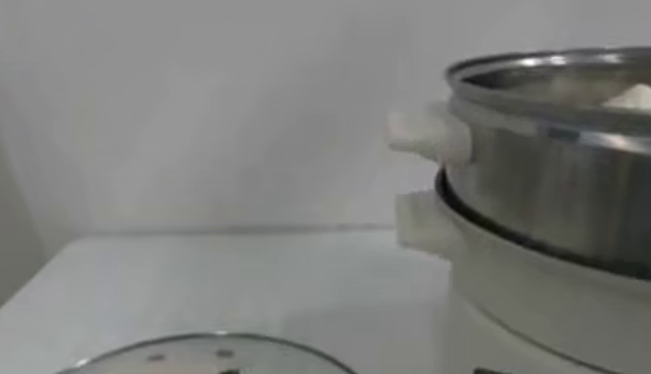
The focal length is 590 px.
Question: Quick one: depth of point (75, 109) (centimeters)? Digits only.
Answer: 68.5

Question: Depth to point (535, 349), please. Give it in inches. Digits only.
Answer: 12.3

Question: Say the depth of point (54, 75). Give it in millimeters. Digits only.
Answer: 675

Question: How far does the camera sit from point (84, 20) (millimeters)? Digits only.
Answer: 657

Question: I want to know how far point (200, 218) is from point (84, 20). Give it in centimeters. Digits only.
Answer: 25.3

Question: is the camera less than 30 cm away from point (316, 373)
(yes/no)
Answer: No.

